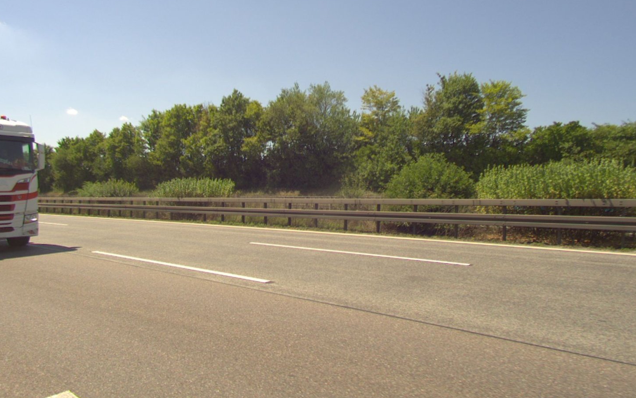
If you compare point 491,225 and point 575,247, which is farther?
point 491,225

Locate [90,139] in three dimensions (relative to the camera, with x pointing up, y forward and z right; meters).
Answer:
(10.34, 75.73, -41.07)

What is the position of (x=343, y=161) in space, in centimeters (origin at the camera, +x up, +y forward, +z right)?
(378, 4592, 254)

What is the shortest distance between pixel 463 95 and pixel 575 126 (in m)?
9.09

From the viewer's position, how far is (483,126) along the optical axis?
36.1 meters

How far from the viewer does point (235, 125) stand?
52610 millimetres

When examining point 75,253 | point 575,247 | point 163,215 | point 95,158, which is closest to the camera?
point 75,253

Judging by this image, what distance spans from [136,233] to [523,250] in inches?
497

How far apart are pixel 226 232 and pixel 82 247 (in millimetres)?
5182

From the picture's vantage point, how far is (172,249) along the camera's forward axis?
1112 centimetres

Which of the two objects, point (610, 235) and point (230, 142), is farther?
point (230, 142)

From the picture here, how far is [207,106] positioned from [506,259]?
55.9 metres

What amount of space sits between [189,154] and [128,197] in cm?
3160

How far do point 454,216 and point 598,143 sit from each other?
2412cm

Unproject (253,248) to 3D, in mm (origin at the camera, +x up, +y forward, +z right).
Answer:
(-1247, 11353, -1694)

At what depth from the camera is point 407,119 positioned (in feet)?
138

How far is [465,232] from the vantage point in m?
14.4

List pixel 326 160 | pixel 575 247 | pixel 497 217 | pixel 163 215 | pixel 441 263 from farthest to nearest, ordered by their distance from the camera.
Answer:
pixel 326 160, pixel 163 215, pixel 497 217, pixel 575 247, pixel 441 263

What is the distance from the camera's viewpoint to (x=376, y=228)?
16030 millimetres

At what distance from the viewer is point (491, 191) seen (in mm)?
14265

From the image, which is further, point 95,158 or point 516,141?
point 95,158

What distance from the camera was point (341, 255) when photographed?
9.97 m

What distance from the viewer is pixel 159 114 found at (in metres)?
69.7
